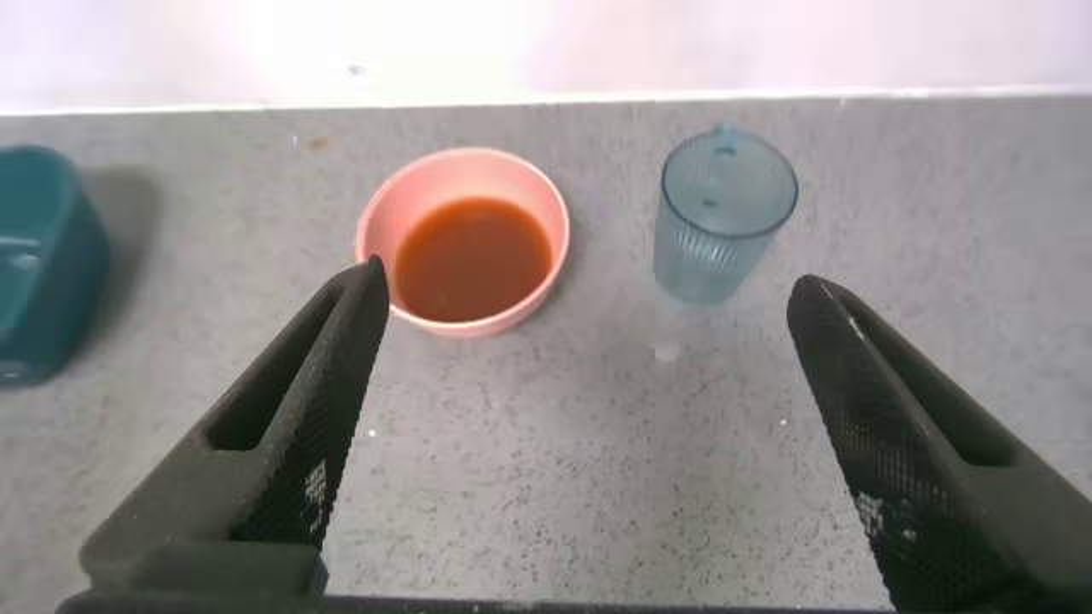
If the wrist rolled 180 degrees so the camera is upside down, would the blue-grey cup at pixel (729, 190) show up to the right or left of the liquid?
left

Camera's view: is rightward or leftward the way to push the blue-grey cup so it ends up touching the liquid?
leftward

